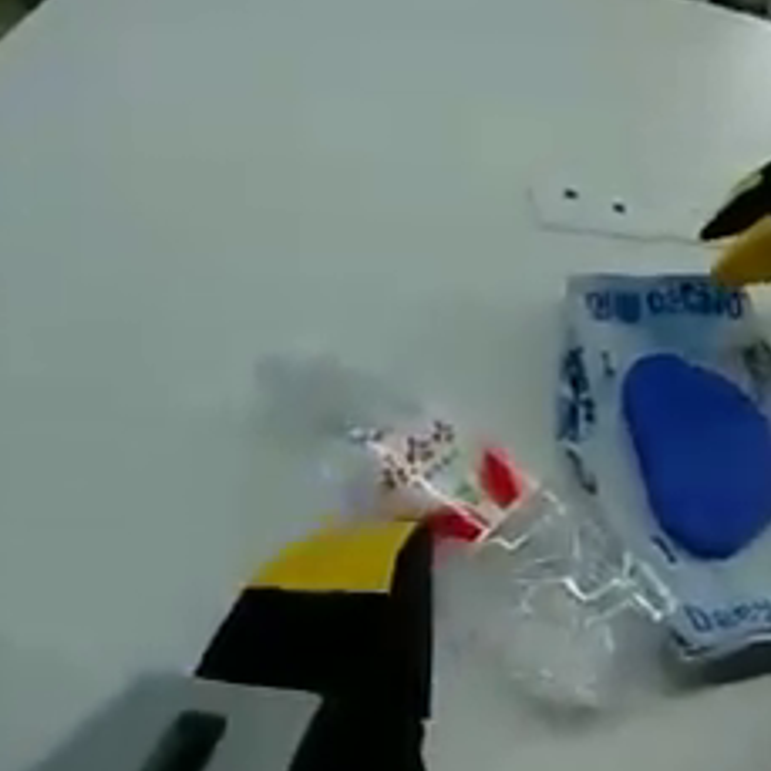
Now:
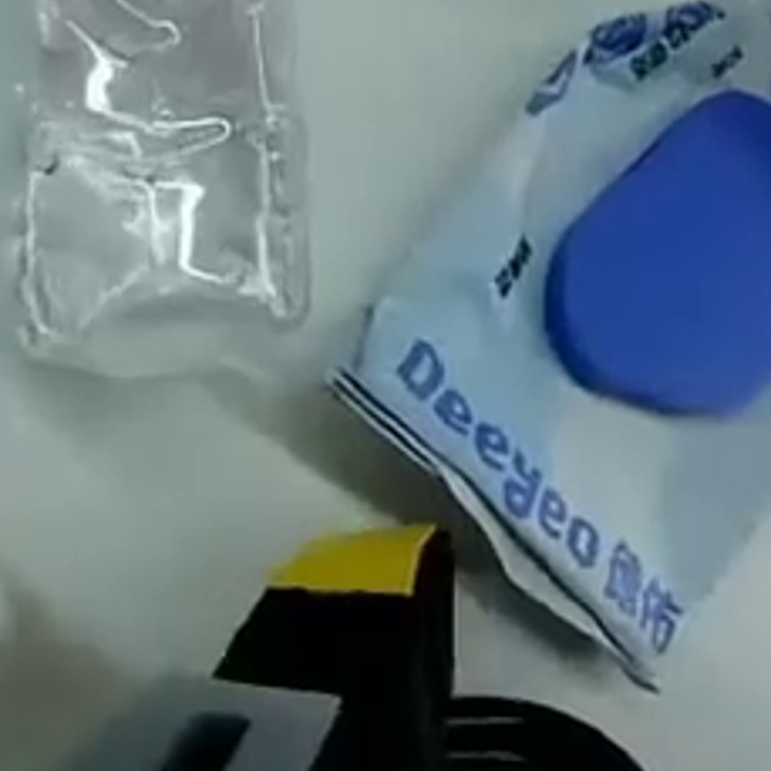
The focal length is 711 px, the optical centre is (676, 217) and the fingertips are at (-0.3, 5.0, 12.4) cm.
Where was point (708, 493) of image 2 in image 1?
out of view
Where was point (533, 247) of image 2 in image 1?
[649, 522]
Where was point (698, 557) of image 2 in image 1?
out of view
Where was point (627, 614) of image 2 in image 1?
out of view
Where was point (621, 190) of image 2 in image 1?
[645, 453]
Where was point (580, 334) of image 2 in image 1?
[702, 537]
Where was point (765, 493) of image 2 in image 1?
out of view
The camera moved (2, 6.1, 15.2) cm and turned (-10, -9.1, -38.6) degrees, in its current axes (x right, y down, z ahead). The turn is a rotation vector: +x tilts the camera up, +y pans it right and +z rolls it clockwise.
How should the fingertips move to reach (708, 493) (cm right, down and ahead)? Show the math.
Match in image 1: out of view, so can't triangulate
Depth: about 17.1 cm
Right of the camera: about 0.8 cm
Down from the camera: about 7.0 cm
From the fingertips = (right, down, depth) - fingertips = (0.8, 7.0, 17.1) - (-0.3, 5.0, 12.4) = (1.1, 2.0, 4.7) cm
Would the fingertips close on that exact spot? no
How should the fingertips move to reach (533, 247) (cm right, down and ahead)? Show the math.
Match in image 1: (649, 522)
Lens distortion: too large to triangulate
Depth: about 16.1 cm
Right of the camera = (x - centre x) * depth / focal length = (533 - 676) * 16.1 / 711 = -3.2 cm
Down from the camera = (y - centre y) * depth / focal length = (247 - 217) * 16.1 / 711 = 0.7 cm
From the fingertips = (right, down, depth) - fingertips = (-3.2, 0.7, 16.1) - (-0.3, 5.0, 12.4) = (-2.9, -4.3, 3.7) cm
Would the fingertips close on that exact spot? no
